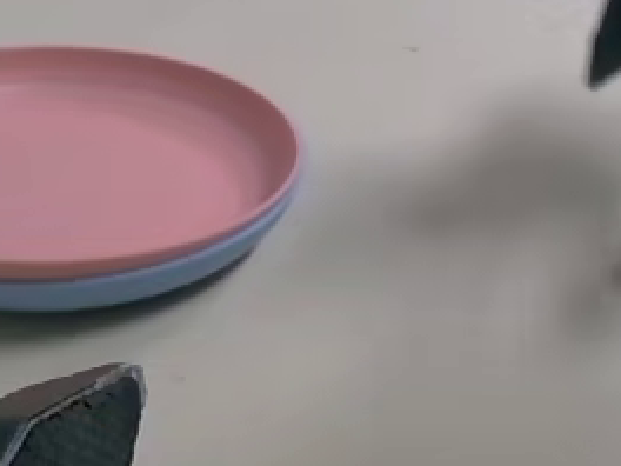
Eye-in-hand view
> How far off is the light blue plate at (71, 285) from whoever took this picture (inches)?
Approx. 11.9 inches
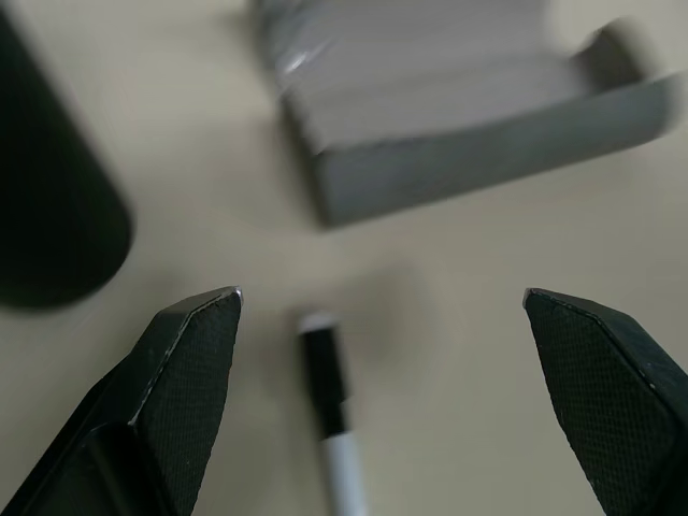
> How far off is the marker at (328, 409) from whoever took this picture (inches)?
Approx. 5.0 inches
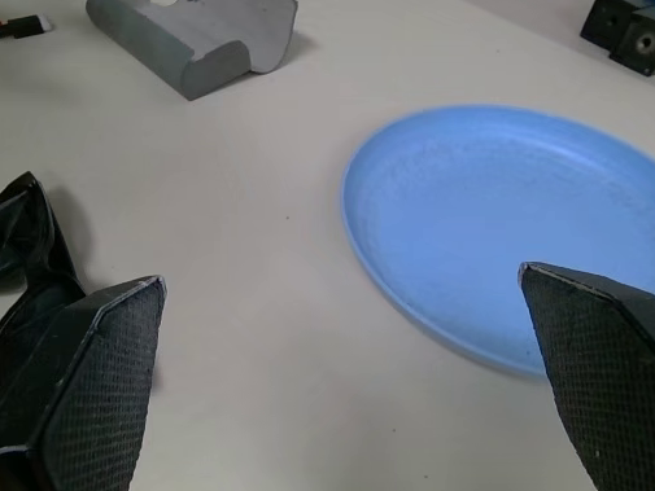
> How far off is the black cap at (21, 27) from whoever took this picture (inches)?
Approx. 15.1 inches
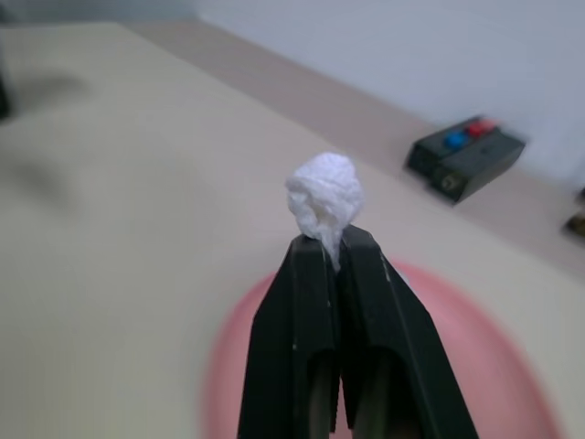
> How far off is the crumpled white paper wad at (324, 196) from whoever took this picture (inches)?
Approx. 3.4 inches
